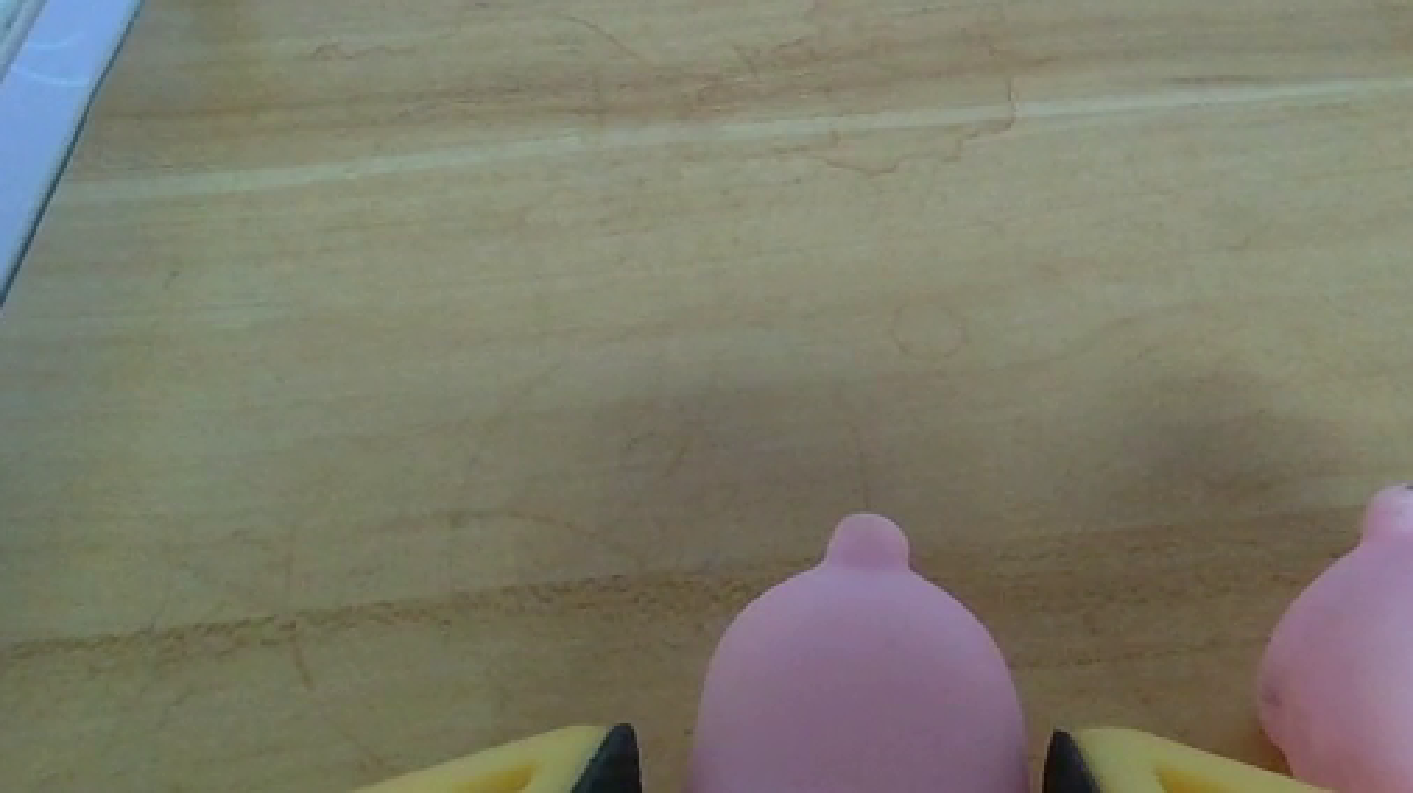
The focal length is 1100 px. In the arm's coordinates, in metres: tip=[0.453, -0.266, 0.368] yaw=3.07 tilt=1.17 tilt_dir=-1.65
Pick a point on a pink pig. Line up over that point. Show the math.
Pink pig: at (861, 788)
Where the gripper would land: (844, 710)
Offset right in the image ≈ 0.001 m
Offset up in the image ≈ -0.013 m
Image right, in the arm's axes = (cos(yaw), sin(yaw)) = (cos(3.07), sin(3.07)) = (-0.997, 0.072)
Image up, in the arm's axes = (-sin(yaw), cos(yaw)) = (-0.072, -0.997)
Move = offset right · image right + offset up · image up = 0.001 · (-0.997, 0.072) + (-0.013) · (-0.072, -0.997) = (0.000, 0.013) m
New position = tip + move = (0.453, -0.266) + (0.000, 0.013) = (0.453, -0.253) m
Distance to move = √(0.000² + 0.013²) = 0.013 m
Already lined up (within 0.02 m)? 0.013 < 0.02, so yes
